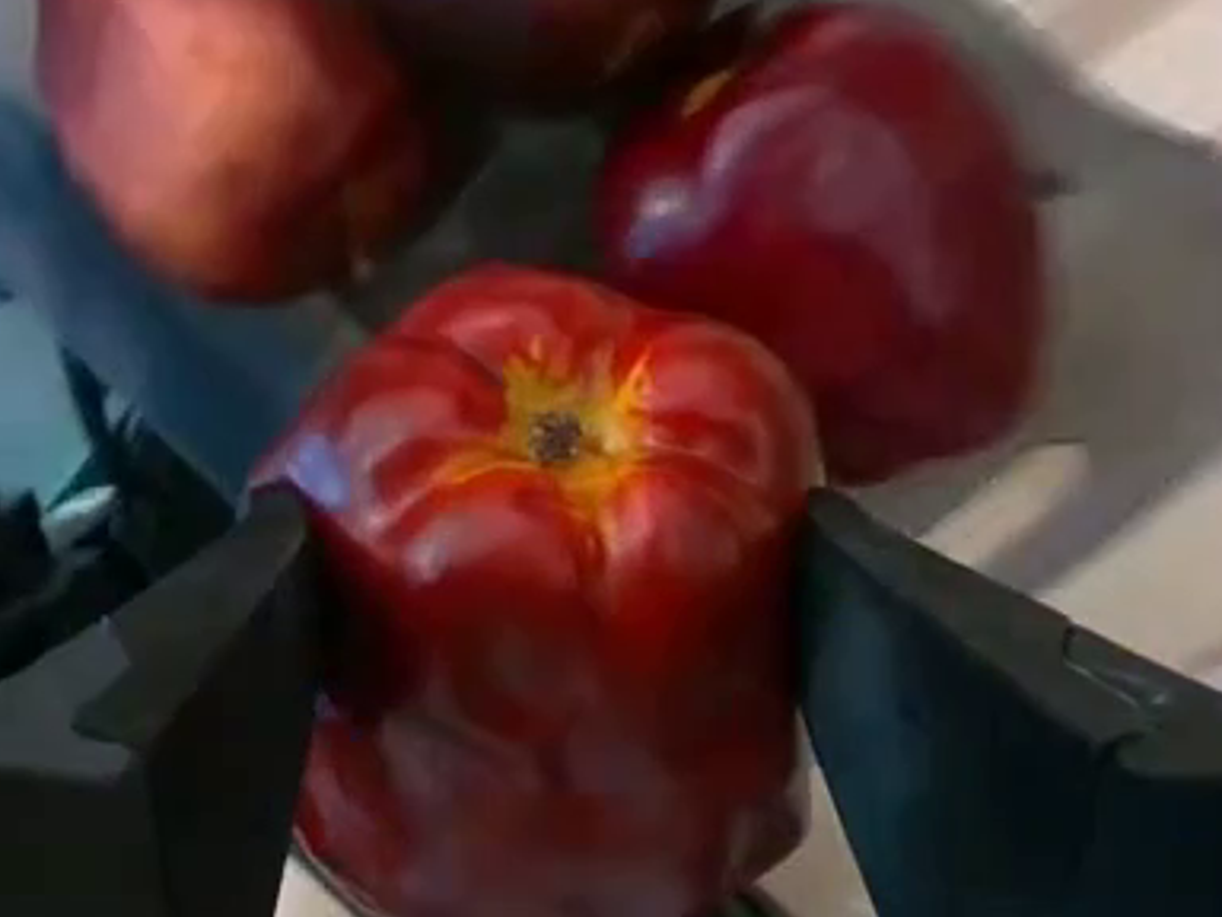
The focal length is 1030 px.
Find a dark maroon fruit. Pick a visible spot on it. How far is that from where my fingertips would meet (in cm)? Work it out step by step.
Where the fingertips would meet: at (556, 539), depth: about 11.0 cm
Dark maroon fruit: at (854, 237), depth: about 15.2 cm
Ahead = object depth - fingertip depth = 15.2 - 11.0 = 4.2 cm
Right of the fingertips: about 4.8 cm
Down from the fingertips: about -3.7 cm
Total distance = sqrt(ahead^2 + right^2 + down^2) = sqrt(4.2^2 + 4.8^2 + (-3.7)^2) = 7.4 cm
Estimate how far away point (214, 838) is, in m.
0.071
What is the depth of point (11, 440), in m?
0.246
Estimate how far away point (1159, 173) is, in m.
0.208
